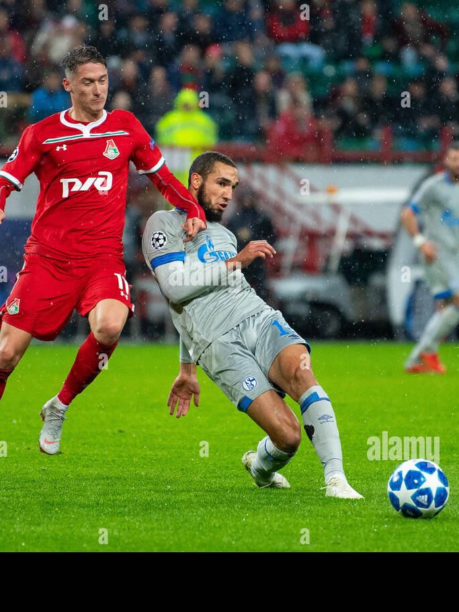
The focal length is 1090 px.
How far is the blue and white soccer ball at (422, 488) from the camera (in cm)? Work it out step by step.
Endpoints: (387, 488), (449, 488)
Real span ≈ 25.5 cm
Span in pixels = 449 - 387 = 62 px
Depth = focal length × real span / span in pixels = 1090 × 25.5 / 62 = 448.3 cm
